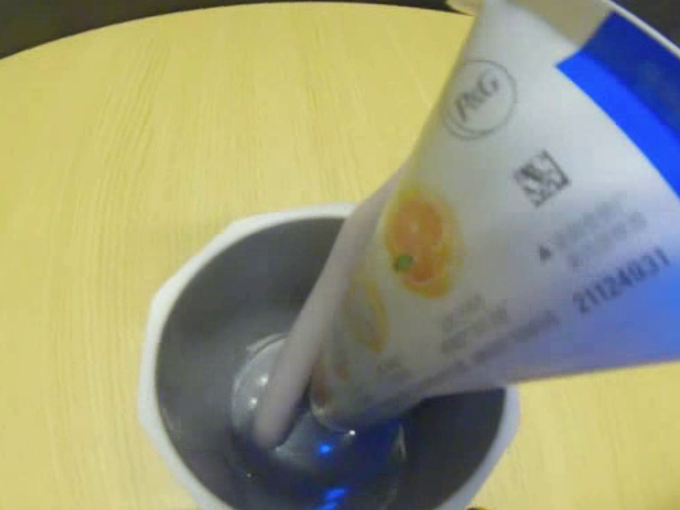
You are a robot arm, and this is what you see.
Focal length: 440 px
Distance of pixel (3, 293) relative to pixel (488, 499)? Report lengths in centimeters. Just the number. 31
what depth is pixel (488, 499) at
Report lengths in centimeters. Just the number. 18
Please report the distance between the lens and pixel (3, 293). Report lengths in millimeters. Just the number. 208
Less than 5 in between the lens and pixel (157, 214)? no
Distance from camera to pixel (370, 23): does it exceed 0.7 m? no
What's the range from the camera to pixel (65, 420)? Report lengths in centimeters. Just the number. 18
